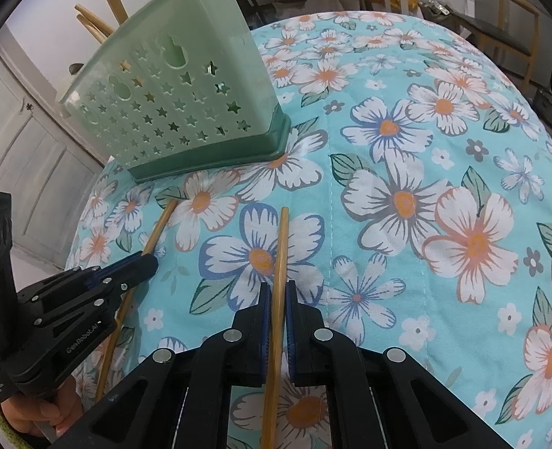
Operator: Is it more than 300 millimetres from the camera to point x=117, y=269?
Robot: no
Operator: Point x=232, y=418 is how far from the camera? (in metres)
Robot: 0.092 metres
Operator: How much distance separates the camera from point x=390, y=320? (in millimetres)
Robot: 93 millimetres
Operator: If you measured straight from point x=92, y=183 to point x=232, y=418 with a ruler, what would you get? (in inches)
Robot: 71.5 inches
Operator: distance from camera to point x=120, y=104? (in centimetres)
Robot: 13.3 centimetres
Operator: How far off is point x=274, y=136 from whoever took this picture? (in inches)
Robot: 6.3 inches
